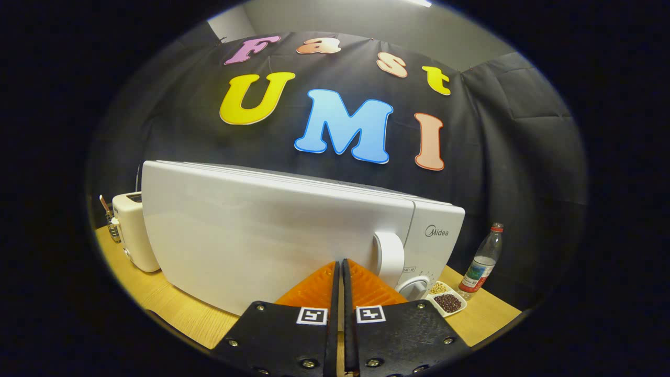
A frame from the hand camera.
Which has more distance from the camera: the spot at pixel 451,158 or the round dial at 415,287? the spot at pixel 451,158
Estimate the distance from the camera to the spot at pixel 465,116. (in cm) approx. 64 cm
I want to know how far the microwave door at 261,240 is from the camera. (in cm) approx. 12 cm
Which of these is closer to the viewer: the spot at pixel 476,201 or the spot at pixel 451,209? the spot at pixel 451,209
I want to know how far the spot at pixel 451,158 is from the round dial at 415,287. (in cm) approx. 71 cm
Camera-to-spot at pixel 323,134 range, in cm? approx. 55 cm
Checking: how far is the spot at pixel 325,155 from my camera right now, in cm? approx. 55 cm
